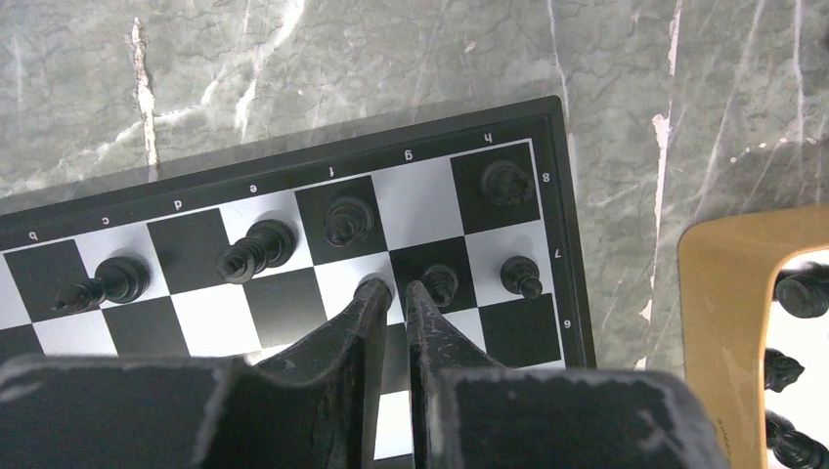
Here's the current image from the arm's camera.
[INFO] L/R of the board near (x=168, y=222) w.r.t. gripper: Left
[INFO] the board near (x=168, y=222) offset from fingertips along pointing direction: 3 cm
